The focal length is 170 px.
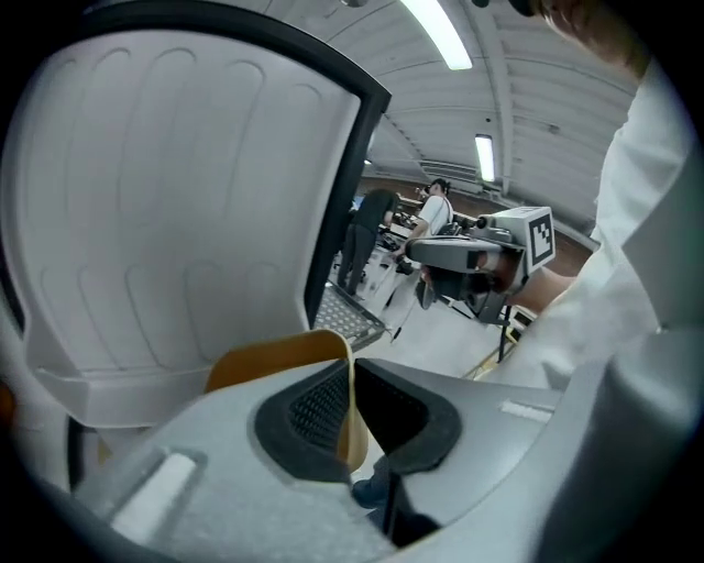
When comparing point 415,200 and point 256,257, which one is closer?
point 256,257

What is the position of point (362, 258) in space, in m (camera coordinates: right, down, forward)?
(0.136, -0.246, 2.021)

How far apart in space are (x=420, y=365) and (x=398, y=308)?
2.460 feet

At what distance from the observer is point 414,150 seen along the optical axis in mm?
2993

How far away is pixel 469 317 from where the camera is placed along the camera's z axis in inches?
118.45

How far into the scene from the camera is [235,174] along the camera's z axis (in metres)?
0.110

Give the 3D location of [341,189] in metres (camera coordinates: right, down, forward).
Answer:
(-0.011, -0.098, 0.170)

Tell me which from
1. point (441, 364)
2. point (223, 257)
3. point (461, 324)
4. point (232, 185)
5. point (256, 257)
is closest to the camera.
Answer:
point (232, 185)

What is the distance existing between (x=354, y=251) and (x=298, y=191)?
75.90 inches

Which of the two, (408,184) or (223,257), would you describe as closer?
(223,257)

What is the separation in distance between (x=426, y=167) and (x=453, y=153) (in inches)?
34.58

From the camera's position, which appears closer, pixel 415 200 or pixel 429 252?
pixel 429 252

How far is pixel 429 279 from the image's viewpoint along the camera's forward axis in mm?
205

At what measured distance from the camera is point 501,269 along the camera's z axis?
156mm

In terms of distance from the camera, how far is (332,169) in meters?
0.151

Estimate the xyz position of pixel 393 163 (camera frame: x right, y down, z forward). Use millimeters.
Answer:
(1122, -3104, 3856)

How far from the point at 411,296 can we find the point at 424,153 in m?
3.375

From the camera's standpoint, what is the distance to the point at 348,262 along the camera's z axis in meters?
2.138

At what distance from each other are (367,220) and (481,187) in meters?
3.114

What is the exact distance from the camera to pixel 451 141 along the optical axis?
2170 millimetres

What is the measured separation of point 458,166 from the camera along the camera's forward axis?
2.776 meters

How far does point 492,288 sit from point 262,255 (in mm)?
273

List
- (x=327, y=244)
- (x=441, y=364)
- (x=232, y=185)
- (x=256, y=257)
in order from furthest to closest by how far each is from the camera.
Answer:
(x=441, y=364) → (x=327, y=244) → (x=256, y=257) → (x=232, y=185)
